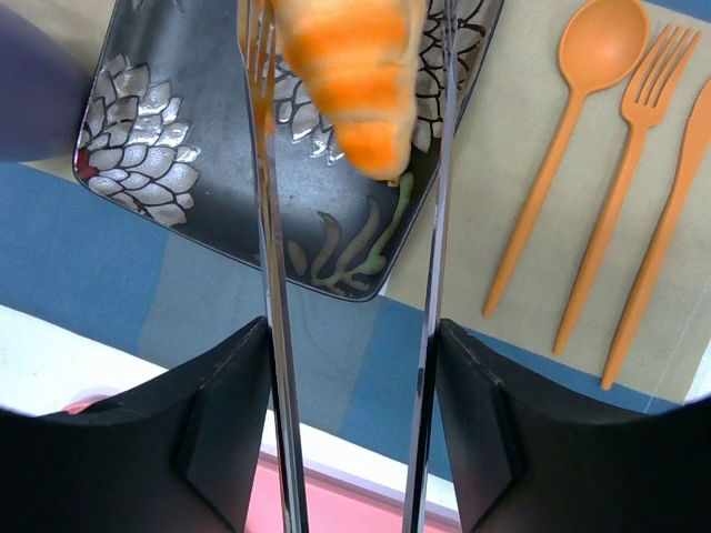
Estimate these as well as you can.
### Find the depth of the orange striped bread roll located at x=360, y=79. Round it.
19cm

### Find the depth of the dark floral plate located at x=200, y=156. Round it.
25cm

### Find the depth of the orange spoon located at x=577, y=100. Round it.
23cm

### Find the depth of the surface at x=344, y=277. Round it.
24cm

